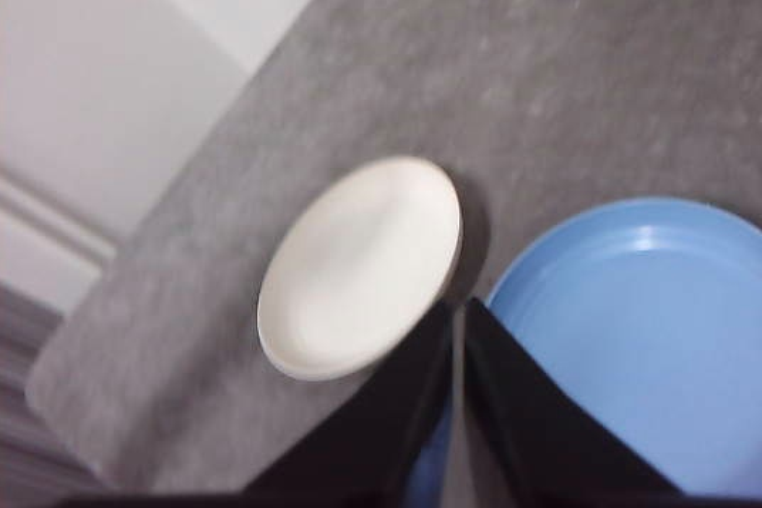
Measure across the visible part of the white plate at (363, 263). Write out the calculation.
Actual size ≈ 19.6 cm
Edges: (275, 363), (444, 173)
Apparent size = √((444 - 275)² + (363 - 173)²) = 254 px
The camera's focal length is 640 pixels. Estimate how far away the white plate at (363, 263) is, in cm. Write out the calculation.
Distance = focal length × actual size / apparent size = 640 × 19.6 / 254 = 49.4 cm
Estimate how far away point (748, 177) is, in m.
0.406
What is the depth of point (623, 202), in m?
0.411
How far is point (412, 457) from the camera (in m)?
0.078
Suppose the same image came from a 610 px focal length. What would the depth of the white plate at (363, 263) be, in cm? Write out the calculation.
Distance = focal length × actual size / apparent size = 610 × 19.6 / 254 = 47.1 cm
